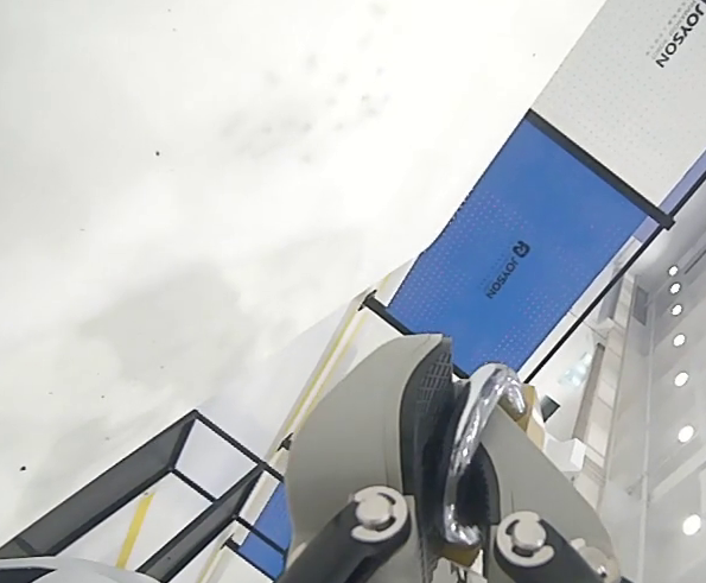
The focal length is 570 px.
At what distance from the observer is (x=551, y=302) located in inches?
128.87

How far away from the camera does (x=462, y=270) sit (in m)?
3.50

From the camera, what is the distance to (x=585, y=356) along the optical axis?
37.356 ft

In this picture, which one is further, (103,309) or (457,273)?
(457,273)

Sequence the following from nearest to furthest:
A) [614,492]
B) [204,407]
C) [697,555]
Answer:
[204,407]
[697,555]
[614,492]

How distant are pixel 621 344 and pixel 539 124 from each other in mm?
10218

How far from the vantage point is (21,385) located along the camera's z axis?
0.23m

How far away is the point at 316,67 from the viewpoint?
9.39 inches

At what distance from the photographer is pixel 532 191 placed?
3.16 m

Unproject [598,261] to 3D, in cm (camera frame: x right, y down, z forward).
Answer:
(136.8, -18.8, 308.1)

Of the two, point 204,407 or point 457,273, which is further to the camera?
point 457,273

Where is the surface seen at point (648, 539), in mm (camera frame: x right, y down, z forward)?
(5437, 4542, 9206)

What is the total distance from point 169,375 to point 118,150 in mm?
181

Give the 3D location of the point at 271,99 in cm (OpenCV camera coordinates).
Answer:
(-2.9, -6.9, 23.1)

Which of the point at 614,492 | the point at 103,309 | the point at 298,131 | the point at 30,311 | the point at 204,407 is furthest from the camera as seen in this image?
the point at 614,492

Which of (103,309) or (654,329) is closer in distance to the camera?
(103,309)

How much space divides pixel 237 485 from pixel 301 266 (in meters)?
2.09

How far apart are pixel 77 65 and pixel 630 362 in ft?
44.56

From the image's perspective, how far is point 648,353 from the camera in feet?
39.48

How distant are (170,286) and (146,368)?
6.1 centimetres

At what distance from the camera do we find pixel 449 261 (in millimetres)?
3528

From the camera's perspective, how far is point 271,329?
44.3 centimetres

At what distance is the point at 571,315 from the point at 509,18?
3.15 metres
